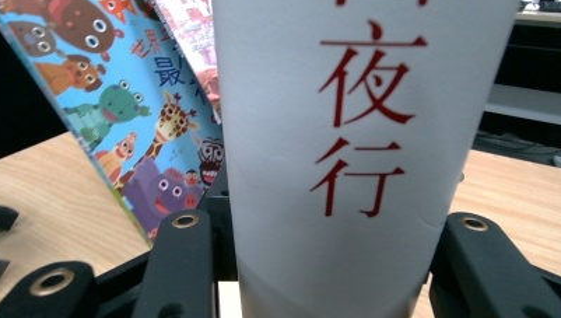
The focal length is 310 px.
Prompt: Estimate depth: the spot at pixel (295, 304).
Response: 0.069 m.

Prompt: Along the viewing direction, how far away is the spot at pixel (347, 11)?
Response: 0.041 m.

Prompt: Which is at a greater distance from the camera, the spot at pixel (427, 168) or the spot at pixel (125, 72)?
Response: The spot at pixel (125, 72).

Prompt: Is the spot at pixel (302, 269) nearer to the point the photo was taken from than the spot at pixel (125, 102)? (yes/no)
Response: Yes.

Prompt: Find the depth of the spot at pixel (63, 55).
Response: 0.224 m.

